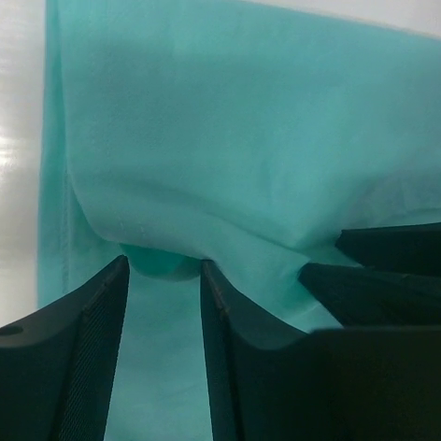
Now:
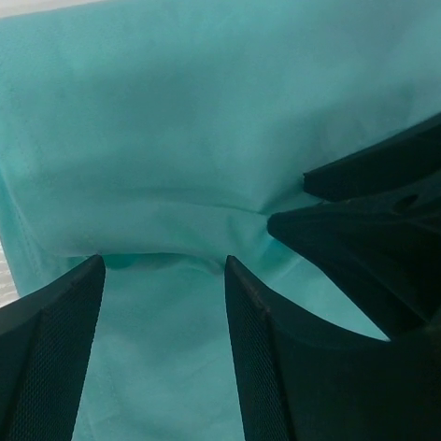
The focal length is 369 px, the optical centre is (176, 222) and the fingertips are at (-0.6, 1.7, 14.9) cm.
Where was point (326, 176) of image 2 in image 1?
[371, 240]
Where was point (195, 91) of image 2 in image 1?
[275, 114]
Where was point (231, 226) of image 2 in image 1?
[266, 260]
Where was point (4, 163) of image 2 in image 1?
[72, 126]
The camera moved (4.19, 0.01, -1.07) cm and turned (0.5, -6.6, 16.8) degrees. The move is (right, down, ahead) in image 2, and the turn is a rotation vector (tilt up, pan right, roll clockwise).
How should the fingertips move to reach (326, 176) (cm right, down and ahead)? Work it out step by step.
In image 1: (371, 240)
Lens distortion: small
With the camera's turn undone = (371, 240) rotated by (-0.5, 6.6, -16.8) degrees = (426, 177)
Parallax in x = 426 - 326 = 100 px
Pixels from centre = 426 - 176 = 250 px
Depth = (focal length · move right - pixels from centre · move ahead) / parallax = (369 · 4.19 - 250 · (-1.07)) / 100 = (1546.11 - (-267.5)) / 100 = 1813.61 / 100 = 18.1 cm
Right of the camera = (x - centre x) · depth / focal length = (326 - 176) · 18.1 / 369 = 7.4 cm
Down from the camera = (y - centre y) · depth / focal length = (176 - 222) · 18.1 / 369 = -2.3 cm
From the fingertips = (right, down, depth) - fingertips = (7.4, -2.3, 18.1) - (-0.6, 1.7, 14.9) = (8.0, -4.0, 3.2) cm
Would closing now pinch that exact spot? no
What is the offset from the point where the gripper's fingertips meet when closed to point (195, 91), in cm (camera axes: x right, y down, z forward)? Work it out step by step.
In image 1: (275, 114)
Lens distortion: small
With the camera's turn undone = (275, 114) rotated by (-0.5, 6.6, -16.8) degrees = (284, 83)
Parallax in x = 284 - 195 = 89 px
Pixels from centre = 284 - 176 = 108 px
Depth = (focal length · move right - pixels from centre · move ahead) / parallax = (369 · 4.19 - 108 · (-1.07)) / 89 = (1546.11 - (-115.56)) / 89 = 1661.67 / 89 = 18.7 cm
Right of the camera = (x - centre x) · depth / focal length = (195 - 176) · 18.7 / 369 = 1.0 cm
Down from the camera = (y - centre y) · depth / focal length = (91 - 222) · 18.7 / 369 = -6.6 cm
From the fingertips = (right, down, depth) - fingertips = (1.0, -6.6, 18.7) - (-0.6, 1.7, 14.9) = (1.6, -8.3, 3.8) cm
Would closing now pinch that exact spot? no
